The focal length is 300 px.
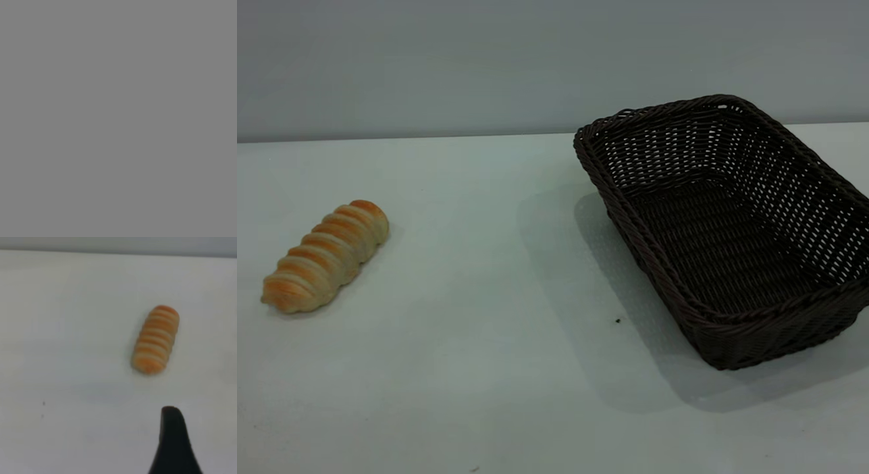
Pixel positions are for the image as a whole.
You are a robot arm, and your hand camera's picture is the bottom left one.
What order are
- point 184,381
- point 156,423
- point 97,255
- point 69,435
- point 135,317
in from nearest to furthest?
point 156,423
point 69,435
point 184,381
point 135,317
point 97,255

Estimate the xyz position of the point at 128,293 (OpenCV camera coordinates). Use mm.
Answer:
(21, -130, 635)

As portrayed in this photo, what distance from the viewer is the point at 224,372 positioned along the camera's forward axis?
1.787 feet

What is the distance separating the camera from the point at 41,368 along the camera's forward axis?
1.718ft

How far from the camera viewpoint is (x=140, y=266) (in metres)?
0.681

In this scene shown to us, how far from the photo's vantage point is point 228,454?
1.535 feet

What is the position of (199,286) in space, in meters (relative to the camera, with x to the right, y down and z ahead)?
(0.175, -0.150, 0.661)

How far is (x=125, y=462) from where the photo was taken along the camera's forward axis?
45.0 cm

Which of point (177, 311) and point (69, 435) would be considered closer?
point (69, 435)

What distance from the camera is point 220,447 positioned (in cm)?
47.3

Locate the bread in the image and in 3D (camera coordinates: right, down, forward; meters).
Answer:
(156,340), at (0.065, -0.026, 0.523)

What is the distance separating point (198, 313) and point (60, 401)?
32.8cm

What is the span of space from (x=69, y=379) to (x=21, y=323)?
0.506 feet

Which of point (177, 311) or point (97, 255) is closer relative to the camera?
point (177, 311)

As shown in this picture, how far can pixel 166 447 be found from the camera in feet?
0.313

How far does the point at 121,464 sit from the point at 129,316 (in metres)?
0.284

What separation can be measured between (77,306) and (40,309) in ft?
0.238

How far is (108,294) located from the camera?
2.066 ft
